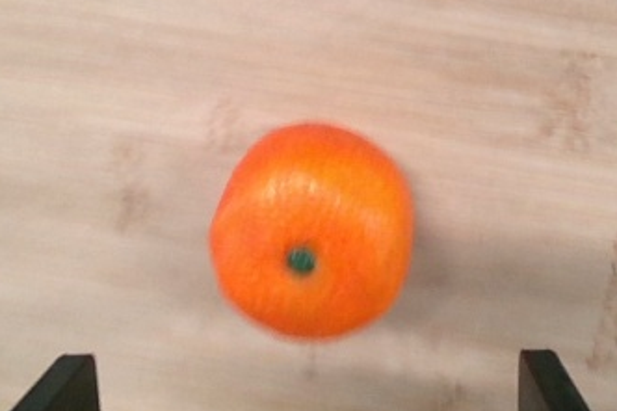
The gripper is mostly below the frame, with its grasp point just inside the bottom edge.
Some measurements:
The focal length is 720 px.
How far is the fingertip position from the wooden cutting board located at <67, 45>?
around 16.6 cm

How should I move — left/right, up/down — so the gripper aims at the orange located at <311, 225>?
left: 0.3 cm, up: 2.8 cm

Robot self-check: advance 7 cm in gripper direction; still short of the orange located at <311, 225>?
nope

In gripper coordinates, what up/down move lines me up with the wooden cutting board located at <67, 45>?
up: 8.3 cm

